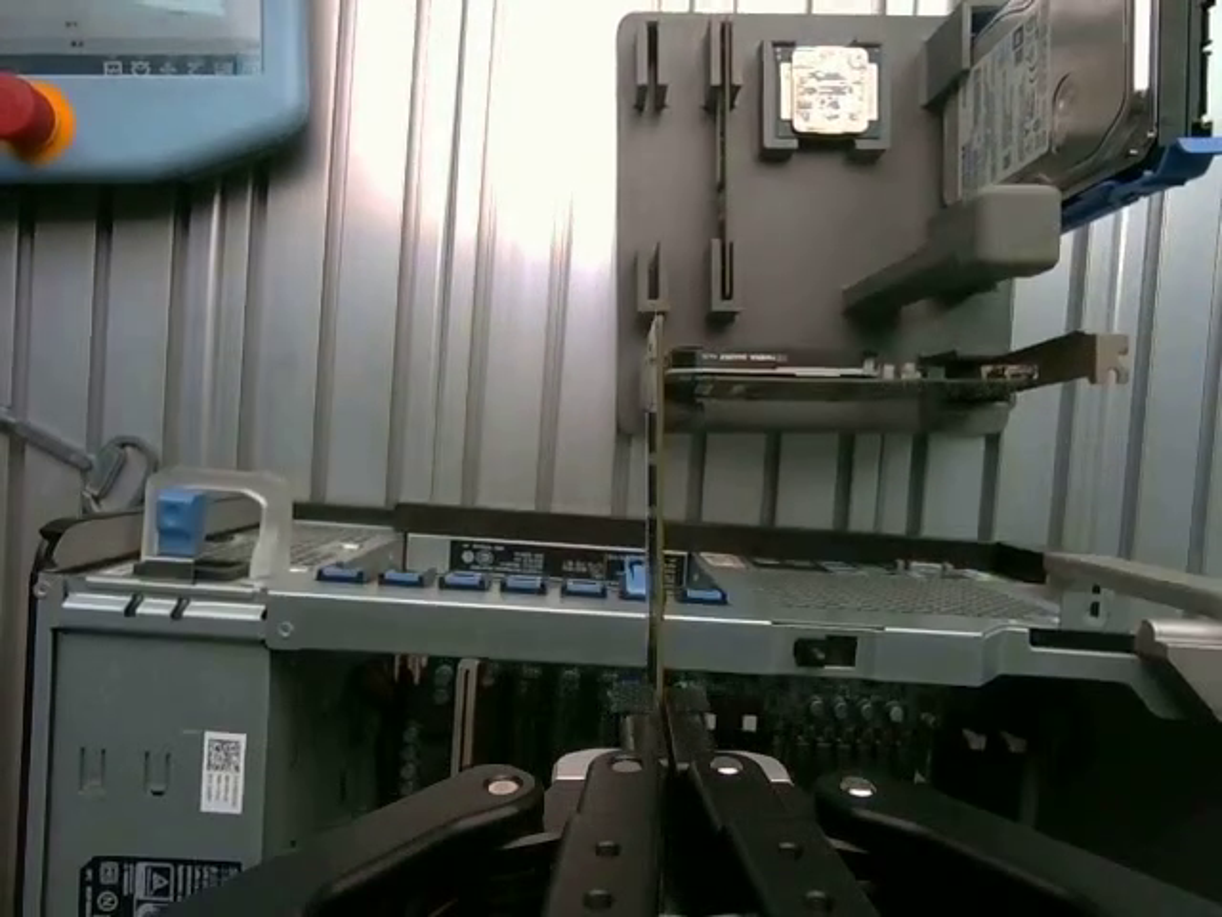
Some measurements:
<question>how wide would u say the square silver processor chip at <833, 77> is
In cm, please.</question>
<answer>~4.4 centimeters</answer>
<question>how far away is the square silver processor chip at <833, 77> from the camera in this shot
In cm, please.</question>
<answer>~37.3 centimeters</answer>
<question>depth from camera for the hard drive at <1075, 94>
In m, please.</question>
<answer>~0.279 meters</answer>
